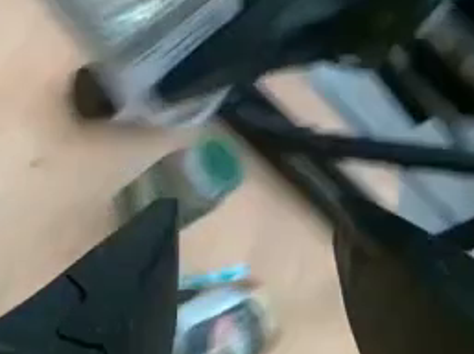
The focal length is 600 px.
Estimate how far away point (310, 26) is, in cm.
17.1
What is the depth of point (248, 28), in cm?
16.7
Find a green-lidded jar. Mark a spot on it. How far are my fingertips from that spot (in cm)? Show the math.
Where the fingertips would meet: at (252, 215), depth ≈ 11.0 cm
Green-lidded jar: at (194, 177), depth ≈ 40.4 cm
Forward = object depth − fingertip depth = 40.4 − 11.0 = 29.4 cm
Right of the fingertips ≈ -1.2 cm
Down from the fingertips ≈ 2.6 cm
Straight-line distance = √(forward² + right² + down²) = √(29.4² + (-1.2)² + 2.6²) = 29.5 cm
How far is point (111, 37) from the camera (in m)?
0.151
